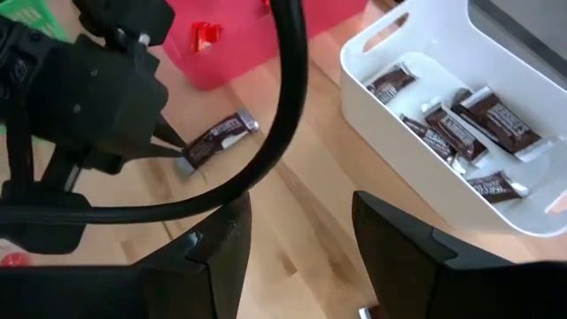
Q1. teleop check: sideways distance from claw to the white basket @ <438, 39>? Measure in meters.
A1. right by 0.149 m

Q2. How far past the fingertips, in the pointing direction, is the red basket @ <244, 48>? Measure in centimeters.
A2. roughly 22.0 cm

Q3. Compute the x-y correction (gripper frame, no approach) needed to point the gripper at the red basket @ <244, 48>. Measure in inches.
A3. left by 1.9 in; up by 2.2 in

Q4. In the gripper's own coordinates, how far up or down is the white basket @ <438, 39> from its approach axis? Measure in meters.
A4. up by 0.066 m

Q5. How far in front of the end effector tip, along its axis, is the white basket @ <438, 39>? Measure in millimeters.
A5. roughly 221 mm

